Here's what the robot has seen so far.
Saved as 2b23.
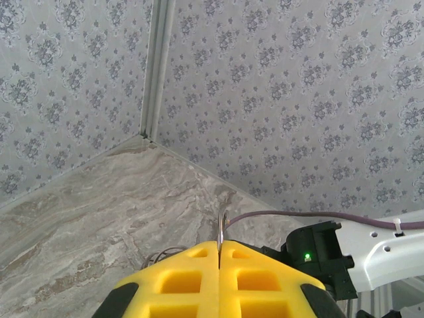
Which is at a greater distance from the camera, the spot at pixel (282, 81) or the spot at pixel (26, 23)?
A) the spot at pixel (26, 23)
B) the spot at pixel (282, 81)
B
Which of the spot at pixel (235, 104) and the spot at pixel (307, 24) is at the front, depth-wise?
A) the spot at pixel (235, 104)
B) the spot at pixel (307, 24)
B
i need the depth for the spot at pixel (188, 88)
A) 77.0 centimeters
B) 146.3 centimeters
A
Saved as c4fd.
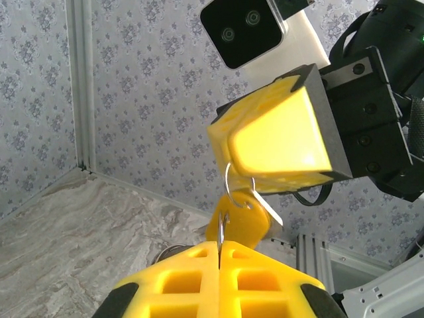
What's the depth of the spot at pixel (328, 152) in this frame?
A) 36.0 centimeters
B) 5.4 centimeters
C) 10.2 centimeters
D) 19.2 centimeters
C
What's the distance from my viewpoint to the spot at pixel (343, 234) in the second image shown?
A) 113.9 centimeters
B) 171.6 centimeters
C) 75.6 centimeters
C
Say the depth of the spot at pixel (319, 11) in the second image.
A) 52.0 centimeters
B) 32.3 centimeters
A
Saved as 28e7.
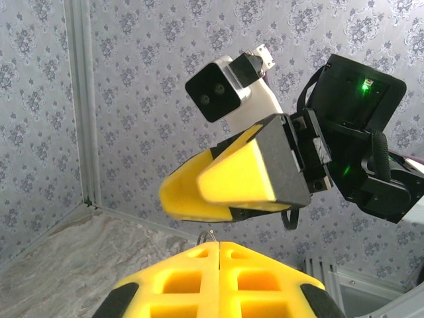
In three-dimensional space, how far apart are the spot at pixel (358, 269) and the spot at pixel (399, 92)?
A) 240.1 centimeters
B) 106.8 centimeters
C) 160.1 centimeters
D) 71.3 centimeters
D
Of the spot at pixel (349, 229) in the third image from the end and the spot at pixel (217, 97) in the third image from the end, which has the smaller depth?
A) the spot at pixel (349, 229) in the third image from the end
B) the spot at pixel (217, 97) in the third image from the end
A
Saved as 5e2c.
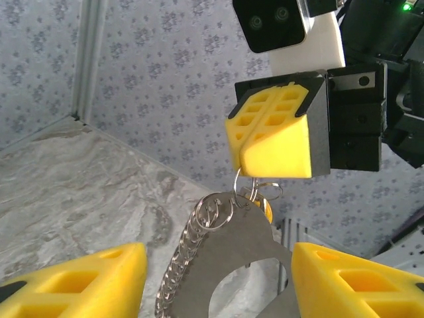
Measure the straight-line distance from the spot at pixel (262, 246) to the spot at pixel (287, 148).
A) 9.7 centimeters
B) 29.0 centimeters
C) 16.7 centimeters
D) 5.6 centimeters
D
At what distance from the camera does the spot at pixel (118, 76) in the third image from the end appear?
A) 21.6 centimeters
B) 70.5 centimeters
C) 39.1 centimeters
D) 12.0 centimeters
B
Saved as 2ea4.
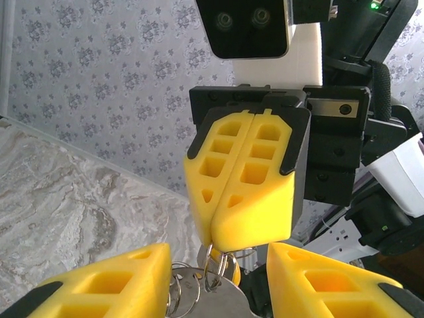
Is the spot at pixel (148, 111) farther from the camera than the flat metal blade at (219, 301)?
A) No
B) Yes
B
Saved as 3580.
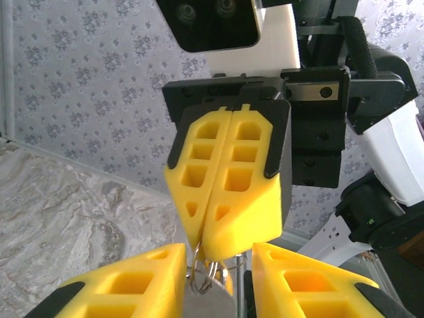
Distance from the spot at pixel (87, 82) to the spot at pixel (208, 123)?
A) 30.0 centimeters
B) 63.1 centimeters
B
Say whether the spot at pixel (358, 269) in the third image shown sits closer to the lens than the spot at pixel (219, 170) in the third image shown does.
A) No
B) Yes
A
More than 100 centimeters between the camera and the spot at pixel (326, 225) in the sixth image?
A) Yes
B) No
B
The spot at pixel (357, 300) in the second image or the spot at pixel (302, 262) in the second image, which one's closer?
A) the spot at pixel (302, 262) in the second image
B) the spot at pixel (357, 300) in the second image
B
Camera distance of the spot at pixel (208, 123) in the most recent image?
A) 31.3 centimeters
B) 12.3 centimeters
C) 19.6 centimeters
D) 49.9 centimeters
B
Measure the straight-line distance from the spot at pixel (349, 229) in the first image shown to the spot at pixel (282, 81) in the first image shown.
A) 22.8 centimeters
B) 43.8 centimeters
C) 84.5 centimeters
B
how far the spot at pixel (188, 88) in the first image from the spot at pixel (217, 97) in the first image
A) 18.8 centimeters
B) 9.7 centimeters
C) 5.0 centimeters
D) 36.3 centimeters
B
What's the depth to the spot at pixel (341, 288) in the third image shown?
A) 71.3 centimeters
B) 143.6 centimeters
A
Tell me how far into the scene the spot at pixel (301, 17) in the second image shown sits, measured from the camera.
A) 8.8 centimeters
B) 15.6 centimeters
B
